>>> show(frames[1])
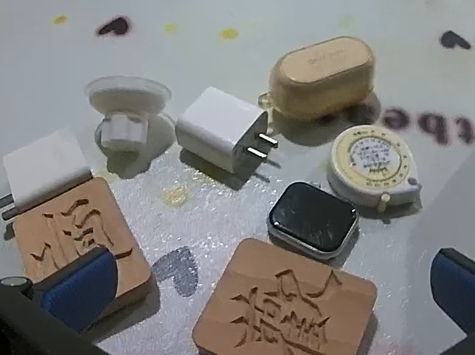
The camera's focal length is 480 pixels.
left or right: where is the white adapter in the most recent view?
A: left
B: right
A
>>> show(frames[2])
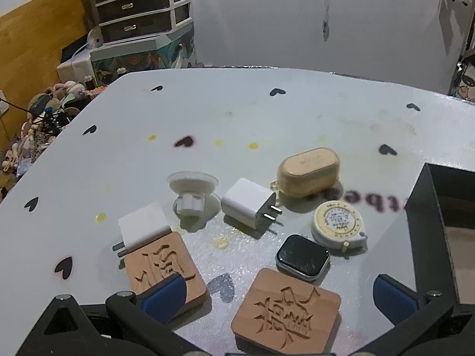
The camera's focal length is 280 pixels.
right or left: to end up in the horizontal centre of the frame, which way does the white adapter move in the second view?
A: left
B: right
B
